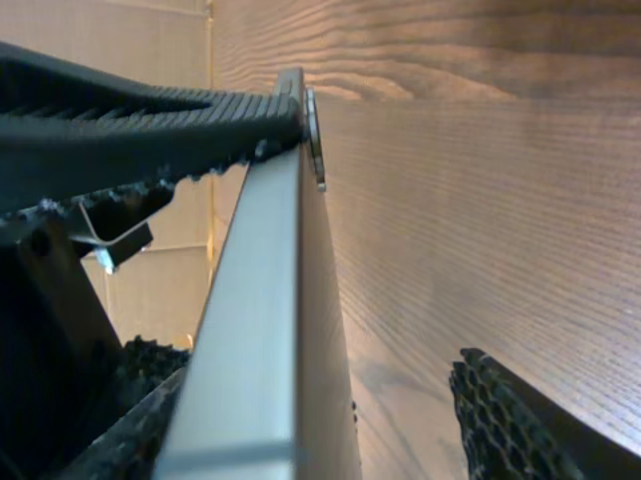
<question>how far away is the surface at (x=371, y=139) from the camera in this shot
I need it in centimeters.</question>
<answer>31.6 centimeters.</answer>
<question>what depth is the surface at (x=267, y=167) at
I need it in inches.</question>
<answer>2.7 inches.</answer>
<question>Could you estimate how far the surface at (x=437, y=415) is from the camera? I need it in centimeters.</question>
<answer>27.7 centimeters.</answer>
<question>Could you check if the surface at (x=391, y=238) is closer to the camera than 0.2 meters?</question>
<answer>No.</answer>
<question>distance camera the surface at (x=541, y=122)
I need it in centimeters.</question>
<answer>19.7 centimeters.</answer>
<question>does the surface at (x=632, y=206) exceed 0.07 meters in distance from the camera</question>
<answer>Yes.</answer>
